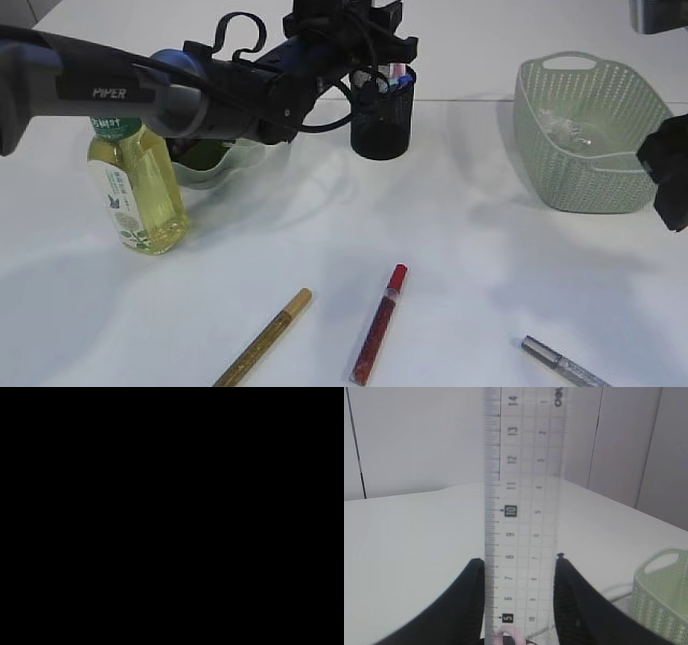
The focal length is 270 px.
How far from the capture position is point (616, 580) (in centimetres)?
44.6

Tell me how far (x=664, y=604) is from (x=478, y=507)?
0.499m

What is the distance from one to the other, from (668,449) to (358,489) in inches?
43.12

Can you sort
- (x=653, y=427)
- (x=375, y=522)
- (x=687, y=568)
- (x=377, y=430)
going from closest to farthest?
(x=687, y=568) → (x=375, y=522) → (x=377, y=430) → (x=653, y=427)

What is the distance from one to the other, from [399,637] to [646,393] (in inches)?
47.54

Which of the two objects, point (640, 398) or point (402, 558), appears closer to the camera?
point (402, 558)

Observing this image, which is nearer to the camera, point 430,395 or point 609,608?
point 609,608

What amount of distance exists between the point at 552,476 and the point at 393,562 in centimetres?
42.3

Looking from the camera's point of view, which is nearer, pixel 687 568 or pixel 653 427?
pixel 687 568

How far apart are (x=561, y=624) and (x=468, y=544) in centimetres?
43.2

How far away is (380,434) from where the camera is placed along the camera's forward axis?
2.250ft

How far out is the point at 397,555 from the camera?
1.580 ft

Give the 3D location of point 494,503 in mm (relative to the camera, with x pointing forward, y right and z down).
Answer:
(113, -9, -5)

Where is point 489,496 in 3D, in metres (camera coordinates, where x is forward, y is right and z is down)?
(0.112, -0.011, -0.008)

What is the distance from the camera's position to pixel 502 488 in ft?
0.363

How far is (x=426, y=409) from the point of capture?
2.336 ft

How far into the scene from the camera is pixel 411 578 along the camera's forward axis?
1.393ft

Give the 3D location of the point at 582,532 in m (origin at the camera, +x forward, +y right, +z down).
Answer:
(0.596, 0.143, 0.035)

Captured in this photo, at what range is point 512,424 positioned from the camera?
0.105 meters

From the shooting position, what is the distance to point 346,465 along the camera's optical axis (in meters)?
0.677

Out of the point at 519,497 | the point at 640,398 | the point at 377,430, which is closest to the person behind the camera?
the point at 519,497

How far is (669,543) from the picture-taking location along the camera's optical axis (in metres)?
0.566

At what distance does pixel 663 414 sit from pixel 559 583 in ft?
3.959
